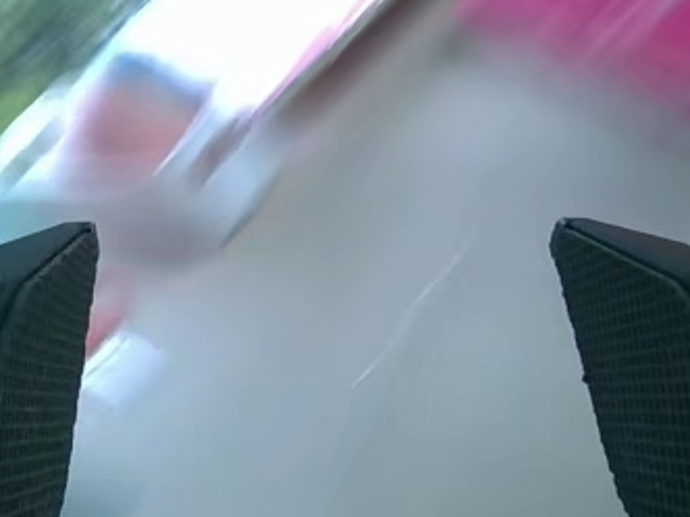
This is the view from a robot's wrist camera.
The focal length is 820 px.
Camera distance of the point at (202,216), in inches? 20.7
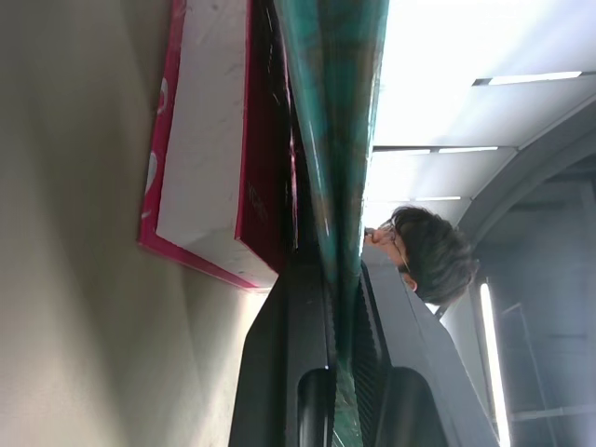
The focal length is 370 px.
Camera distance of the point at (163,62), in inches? 4.6
